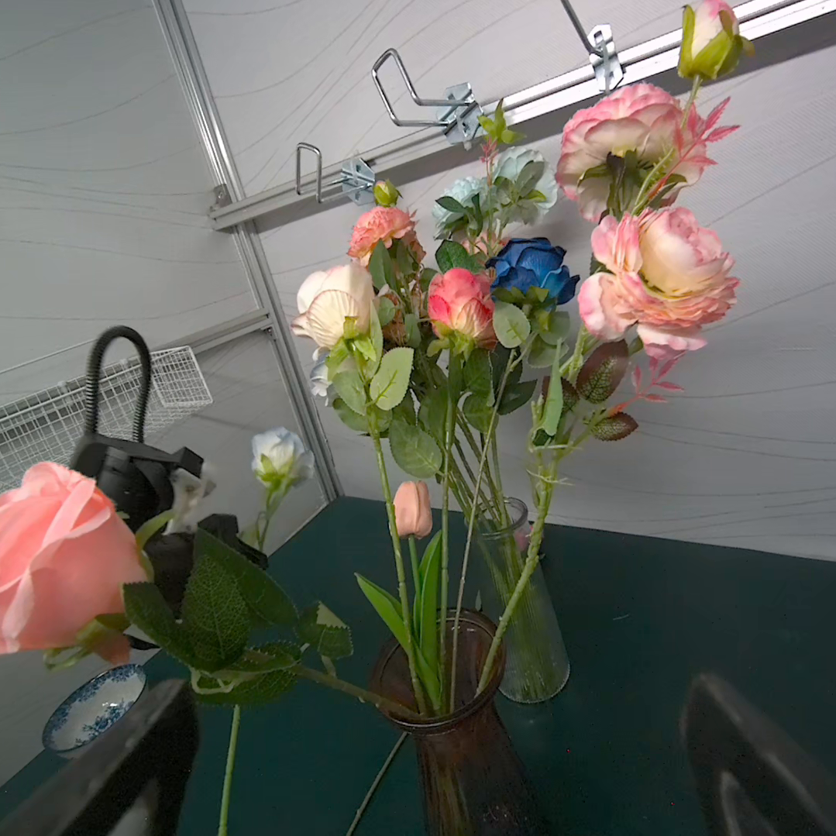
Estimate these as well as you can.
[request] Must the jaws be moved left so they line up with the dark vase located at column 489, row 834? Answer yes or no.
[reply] no
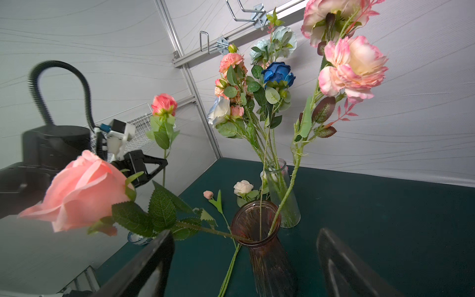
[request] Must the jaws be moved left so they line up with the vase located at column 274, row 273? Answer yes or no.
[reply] no
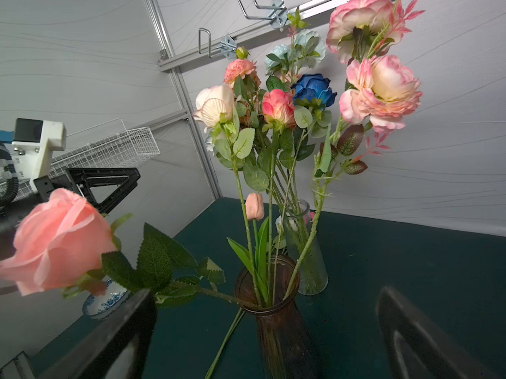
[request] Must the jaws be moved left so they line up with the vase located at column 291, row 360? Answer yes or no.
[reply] no
